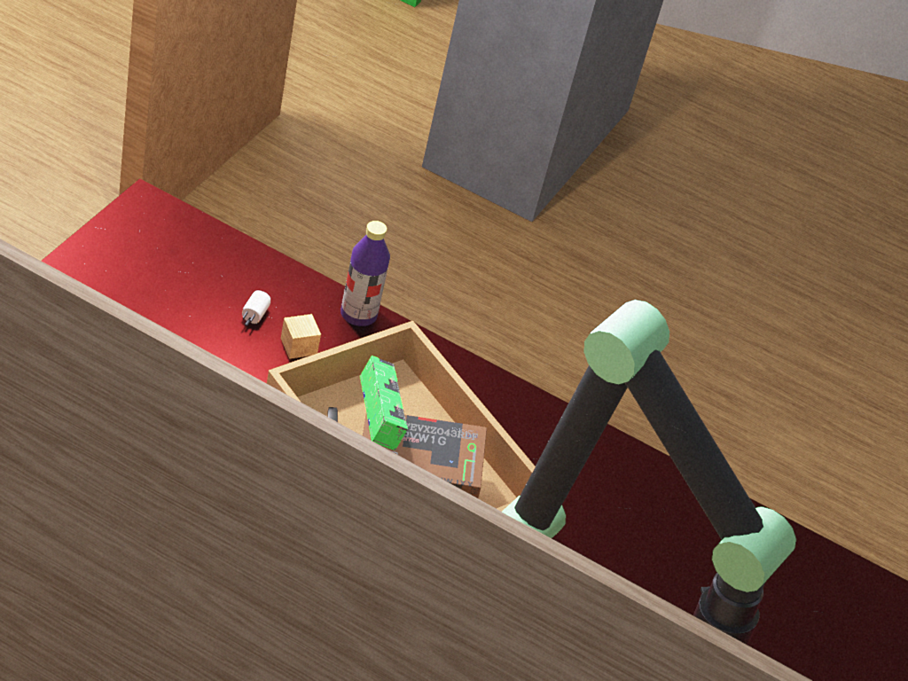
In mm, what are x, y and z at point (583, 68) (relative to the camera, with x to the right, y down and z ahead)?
(288, -607, 4028)

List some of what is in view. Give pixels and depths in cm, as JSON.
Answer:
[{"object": "box", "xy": [383, 403], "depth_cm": 259.2}, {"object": "plug", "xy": [255, 307], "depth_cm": 282.5}]

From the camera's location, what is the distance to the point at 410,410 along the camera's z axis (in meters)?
2.77

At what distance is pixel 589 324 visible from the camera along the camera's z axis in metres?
4.08

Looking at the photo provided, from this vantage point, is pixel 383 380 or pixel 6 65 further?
pixel 6 65

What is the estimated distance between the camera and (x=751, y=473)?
12.588 feet

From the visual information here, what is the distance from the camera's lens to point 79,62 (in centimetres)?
439.9

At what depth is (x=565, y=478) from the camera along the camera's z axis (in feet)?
7.66

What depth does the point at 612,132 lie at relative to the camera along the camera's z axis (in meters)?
4.60

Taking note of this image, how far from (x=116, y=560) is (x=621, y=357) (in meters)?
0.70

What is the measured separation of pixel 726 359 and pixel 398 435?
166.5 cm

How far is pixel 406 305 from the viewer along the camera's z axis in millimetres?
4006

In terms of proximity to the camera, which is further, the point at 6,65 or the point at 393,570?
the point at 6,65

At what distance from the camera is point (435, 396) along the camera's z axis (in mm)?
2794

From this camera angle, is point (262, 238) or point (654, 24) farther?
point (654, 24)

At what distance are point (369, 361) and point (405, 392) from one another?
0.367 feet

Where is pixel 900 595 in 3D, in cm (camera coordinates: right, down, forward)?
(66.7, 38.1, 269.3)

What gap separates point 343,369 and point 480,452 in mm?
278
